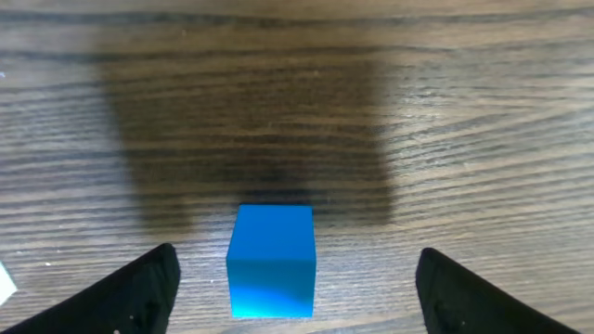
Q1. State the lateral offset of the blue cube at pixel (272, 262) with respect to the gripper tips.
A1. Roughly 0.7cm left.

